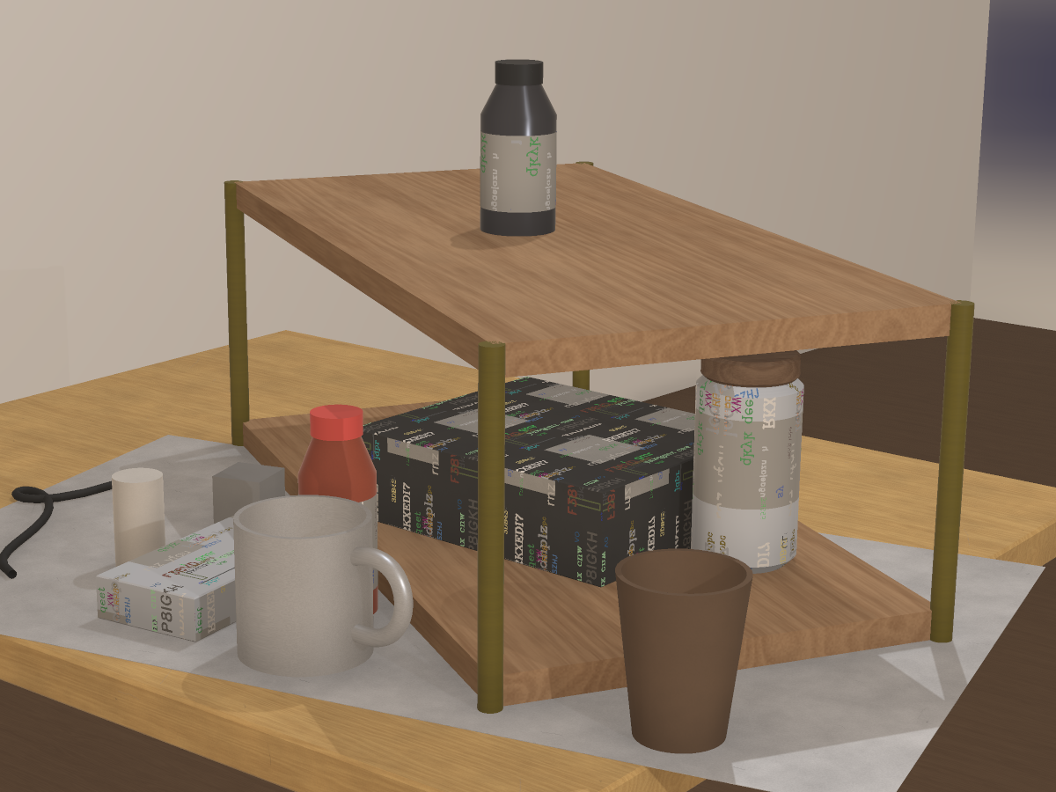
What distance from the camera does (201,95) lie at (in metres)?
3.88

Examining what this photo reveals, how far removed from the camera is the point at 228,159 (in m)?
3.95

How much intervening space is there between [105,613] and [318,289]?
301.6 cm

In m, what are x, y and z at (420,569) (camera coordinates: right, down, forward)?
(-0.063, 0.102, 1.230)

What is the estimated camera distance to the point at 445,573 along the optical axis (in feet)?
4.02

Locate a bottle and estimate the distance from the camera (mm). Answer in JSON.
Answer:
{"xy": [518, 153], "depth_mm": 1286}

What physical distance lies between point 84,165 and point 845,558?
2.69m

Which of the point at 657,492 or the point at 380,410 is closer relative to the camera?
the point at 657,492

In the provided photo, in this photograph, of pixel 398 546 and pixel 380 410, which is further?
pixel 380 410

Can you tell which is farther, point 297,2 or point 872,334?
point 297,2

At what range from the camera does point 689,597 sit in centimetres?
99.8

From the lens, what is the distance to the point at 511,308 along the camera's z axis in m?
1.11

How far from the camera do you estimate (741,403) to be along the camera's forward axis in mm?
1196

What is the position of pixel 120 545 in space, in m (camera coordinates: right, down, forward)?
(-0.247, 0.090, 1.269)

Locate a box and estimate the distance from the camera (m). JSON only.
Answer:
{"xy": [559, 476], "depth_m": 1.215}

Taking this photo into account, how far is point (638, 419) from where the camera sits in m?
1.33

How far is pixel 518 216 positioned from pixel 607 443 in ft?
0.49

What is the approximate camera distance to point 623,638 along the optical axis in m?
1.03

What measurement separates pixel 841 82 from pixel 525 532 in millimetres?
4370
